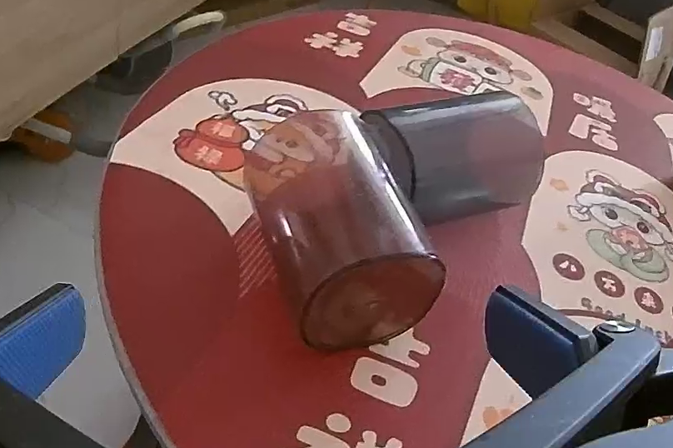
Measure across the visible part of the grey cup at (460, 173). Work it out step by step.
Actual span ≈ 6.6 cm
Edges: (448, 98), (468, 217)
Span in the image = sqrt((468 - 448)^2 + (217 - 98)^2) = 121 px
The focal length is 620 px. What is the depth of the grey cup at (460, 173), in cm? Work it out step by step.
Depth = focal length * actual span / span in the image = 620 * 6.6 / 121 = 33.8 cm
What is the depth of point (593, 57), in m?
1.345
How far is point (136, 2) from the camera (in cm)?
89.2
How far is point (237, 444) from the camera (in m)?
0.215
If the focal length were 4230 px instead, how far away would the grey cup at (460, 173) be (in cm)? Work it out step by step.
Depth = focal length * actual span / span in the image = 4230 * 6.6 / 121 = 230.7 cm
